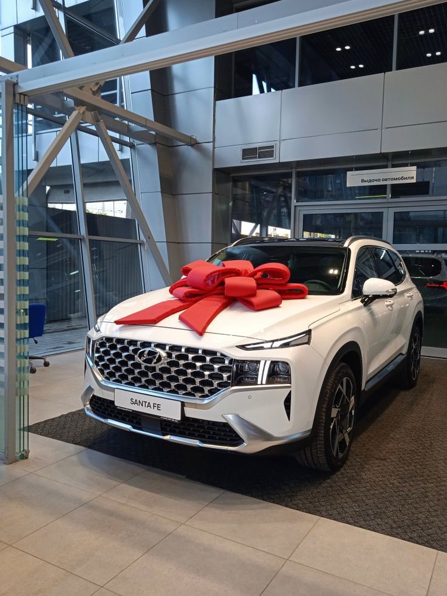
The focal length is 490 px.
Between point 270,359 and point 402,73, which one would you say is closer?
point 270,359

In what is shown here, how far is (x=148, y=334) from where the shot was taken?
9.21 feet

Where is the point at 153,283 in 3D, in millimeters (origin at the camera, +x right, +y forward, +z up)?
(-1256, 8891, 263)

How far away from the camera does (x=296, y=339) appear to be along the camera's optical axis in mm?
2625

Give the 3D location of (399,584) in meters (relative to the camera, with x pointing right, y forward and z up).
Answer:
(0.74, 2.05, -1.19)

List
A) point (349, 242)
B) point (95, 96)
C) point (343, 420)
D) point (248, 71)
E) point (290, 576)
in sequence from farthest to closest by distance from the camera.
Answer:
point (248, 71)
point (95, 96)
point (349, 242)
point (343, 420)
point (290, 576)

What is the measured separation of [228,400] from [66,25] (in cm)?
744

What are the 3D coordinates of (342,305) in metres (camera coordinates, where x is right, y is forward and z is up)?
(0.78, 3.22, -0.05)

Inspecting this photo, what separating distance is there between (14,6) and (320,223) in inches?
213

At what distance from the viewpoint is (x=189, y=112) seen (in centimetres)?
849

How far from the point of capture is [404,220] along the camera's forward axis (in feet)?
23.7

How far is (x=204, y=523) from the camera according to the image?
8.20 feet

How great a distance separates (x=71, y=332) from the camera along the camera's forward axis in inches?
300

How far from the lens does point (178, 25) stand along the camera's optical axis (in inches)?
328

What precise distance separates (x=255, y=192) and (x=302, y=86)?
1.86 meters

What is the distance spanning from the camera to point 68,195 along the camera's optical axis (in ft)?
24.7

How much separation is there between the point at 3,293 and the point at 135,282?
5.90m

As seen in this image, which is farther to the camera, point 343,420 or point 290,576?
point 343,420

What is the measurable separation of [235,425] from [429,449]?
180 centimetres

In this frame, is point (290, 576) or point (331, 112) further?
point (331, 112)

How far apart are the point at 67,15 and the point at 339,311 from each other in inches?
280

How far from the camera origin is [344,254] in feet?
12.2

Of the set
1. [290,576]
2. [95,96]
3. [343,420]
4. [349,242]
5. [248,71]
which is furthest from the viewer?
[248,71]
